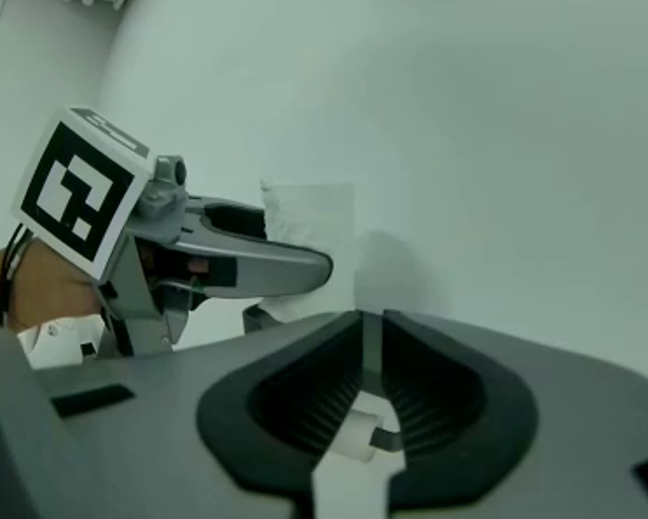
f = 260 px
9 cm: is pixel (147, 221) farther than that from the camera? Yes or no?
Answer:
yes
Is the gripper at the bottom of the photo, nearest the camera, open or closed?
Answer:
Slightly open
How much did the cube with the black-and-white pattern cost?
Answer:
The photo doesn't show what the cube cost, so I can't tell.
Depth check: is the roll seen at (308, 210) in front of pixel (158, 44) from the camera's point of view? Yes or no?
Answer:
yes
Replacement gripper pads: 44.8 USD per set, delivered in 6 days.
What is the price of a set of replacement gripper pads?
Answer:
44.8 USD
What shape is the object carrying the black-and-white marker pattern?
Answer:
It is shaped like a cube.
